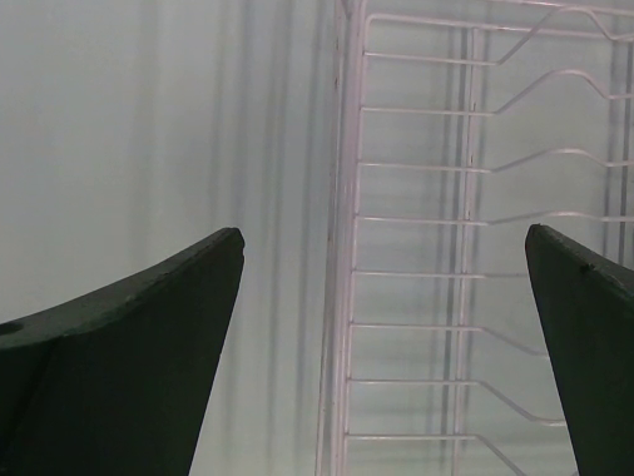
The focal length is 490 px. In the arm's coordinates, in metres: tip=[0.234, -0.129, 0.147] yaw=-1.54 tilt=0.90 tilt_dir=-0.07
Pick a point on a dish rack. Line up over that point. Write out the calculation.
Dish rack: pixel (519, 90)
Going straight down, the gripper lands at: (354, 213)
Offset right in the picture ≈ 0.100 m
Offset up in the picture ≈ 0.073 m
Picture right, in the arm's axes = (cos(yaw), sin(yaw)) = (cos(-1.54), sin(-1.54)) = (0.031, -1.000)
Picture up, in the arm's axes = (-sin(yaw), cos(yaw)) = (1.000, 0.031)
Move = offset right × picture right + offset up × picture up = 0.100 × (0.031, -1.000) + 0.073 × (1.000, 0.031) = (0.076, -0.098) m
New position = tip + move = (0.234, -0.129) + (0.076, -0.098) = (0.310, -0.227) m
Length of the move = √(0.076² + (-0.098)²) = 0.124 m
Already lined up (within 0.02 m)? 0.124 ≥ 0.02, so no
